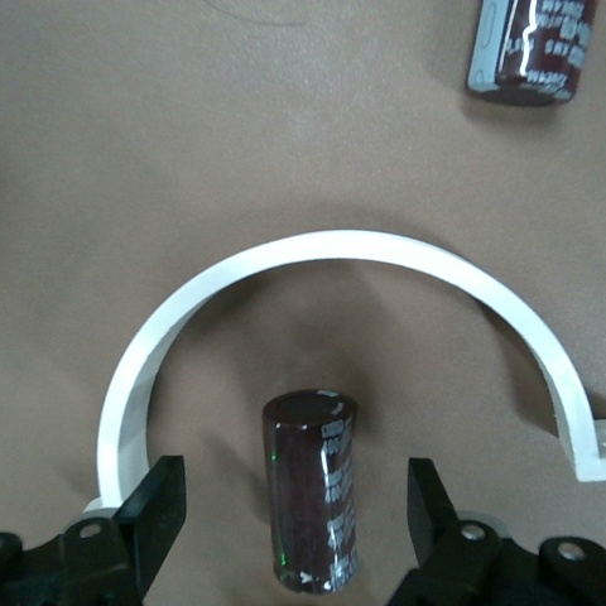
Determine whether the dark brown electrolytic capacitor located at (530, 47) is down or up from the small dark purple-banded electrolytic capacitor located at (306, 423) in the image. up
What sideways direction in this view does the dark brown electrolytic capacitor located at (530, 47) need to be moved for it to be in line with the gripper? left
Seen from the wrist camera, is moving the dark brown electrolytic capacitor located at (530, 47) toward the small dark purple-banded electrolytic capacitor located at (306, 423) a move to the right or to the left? left
